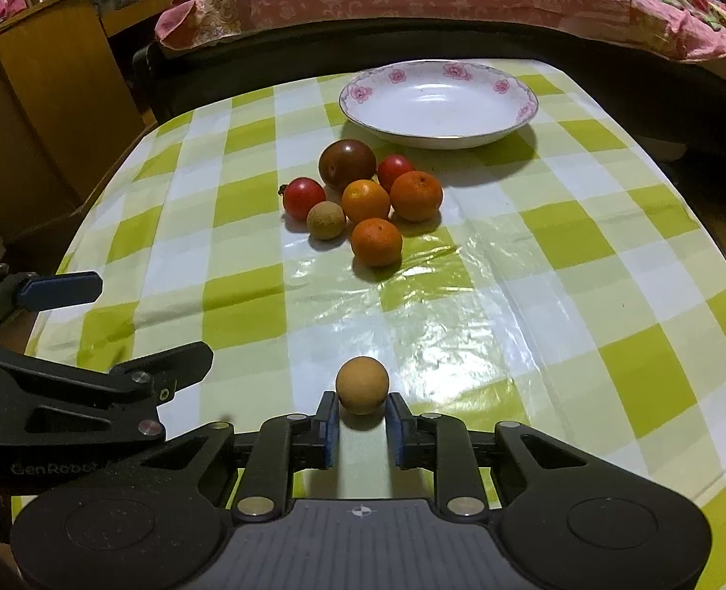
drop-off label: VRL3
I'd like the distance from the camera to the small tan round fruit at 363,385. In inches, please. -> I'd say 5.6 inches.
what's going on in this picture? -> A black gripper has its fingers around a small tan round item on a checked table, with more small round fruits and a floral plate farther back.
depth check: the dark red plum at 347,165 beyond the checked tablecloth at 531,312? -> Yes
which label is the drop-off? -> The drop-off label is VRL3.
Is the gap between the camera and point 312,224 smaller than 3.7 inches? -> No
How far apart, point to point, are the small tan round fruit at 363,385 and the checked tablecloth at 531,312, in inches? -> About 4.2 inches apart.
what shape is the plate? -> The plate is round.
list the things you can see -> A black gripper, a white plate with pink flowers, several small round fruits and a checked tablecloth.
